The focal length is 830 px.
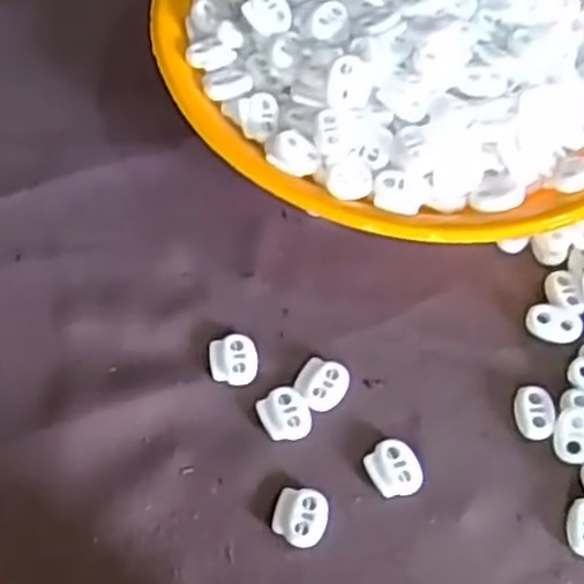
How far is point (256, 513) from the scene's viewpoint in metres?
0.307

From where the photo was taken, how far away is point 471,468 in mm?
330

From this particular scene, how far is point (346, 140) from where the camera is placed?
0.359m

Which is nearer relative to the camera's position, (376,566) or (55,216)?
(376,566)

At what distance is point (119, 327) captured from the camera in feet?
1.122

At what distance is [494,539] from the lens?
0.316 m

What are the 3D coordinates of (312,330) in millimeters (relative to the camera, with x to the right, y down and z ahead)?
(8, 17, 356)

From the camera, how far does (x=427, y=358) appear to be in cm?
35.7

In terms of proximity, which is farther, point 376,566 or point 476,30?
point 476,30

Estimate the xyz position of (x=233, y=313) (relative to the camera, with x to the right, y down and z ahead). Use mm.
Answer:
(-25, 9, 352)

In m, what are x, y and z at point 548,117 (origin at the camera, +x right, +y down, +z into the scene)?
(0.111, -0.075, 0.382)

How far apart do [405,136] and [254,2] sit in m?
0.092

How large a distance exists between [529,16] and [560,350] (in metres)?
0.155

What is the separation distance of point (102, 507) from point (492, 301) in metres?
0.190

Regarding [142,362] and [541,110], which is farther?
[541,110]

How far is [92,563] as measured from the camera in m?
0.288

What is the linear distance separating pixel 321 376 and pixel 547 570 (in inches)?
4.39

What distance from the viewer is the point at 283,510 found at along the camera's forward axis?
306 mm

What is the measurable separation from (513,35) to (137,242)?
18.9 cm

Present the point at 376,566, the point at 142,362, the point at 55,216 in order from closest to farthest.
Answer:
1. the point at 376,566
2. the point at 142,362
3. the point at 55,216

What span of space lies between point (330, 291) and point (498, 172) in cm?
8.7

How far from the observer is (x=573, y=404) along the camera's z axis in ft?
1.130

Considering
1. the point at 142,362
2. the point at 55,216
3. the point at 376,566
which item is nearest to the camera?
the point at 376,566
